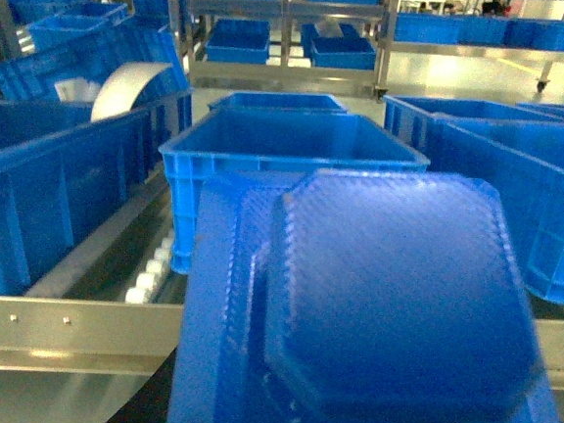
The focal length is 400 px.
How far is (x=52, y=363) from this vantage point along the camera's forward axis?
1.461 feet

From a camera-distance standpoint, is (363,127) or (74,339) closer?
(74,339)

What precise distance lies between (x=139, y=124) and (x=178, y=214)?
0.388m

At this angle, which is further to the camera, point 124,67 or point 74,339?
point 124,67

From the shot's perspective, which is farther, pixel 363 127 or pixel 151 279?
pixel 363 127

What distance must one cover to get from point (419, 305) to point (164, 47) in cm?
115.3

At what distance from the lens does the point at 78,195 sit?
0.565 metres

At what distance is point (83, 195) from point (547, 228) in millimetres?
621

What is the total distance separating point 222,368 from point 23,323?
1.496 feet

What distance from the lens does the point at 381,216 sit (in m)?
0.070

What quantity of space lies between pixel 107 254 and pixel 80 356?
0.142 m

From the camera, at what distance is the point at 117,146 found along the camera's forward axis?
699mm

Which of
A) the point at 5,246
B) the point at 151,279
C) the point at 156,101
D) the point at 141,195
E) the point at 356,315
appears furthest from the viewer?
the point at 156,101

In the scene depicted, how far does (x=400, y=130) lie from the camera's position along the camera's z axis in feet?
3.514

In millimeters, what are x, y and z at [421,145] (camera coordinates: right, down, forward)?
(319, -152, 900)

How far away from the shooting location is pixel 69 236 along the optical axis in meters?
0.543

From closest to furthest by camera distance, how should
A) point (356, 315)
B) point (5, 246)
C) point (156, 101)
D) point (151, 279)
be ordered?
1. point (356, 315)
2. point (5, 246)
3. point (151, 279)
4. point (156, 101)

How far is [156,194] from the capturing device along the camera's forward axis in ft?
2.449

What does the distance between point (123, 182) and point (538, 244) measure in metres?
0.659

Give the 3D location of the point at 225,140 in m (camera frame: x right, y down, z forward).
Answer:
(-0.119, -0.151, 0.848)

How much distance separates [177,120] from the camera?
1125mm

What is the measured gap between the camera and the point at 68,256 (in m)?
0.503

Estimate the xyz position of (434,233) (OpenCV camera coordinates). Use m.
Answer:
(0.027, 0.004, 0.069)
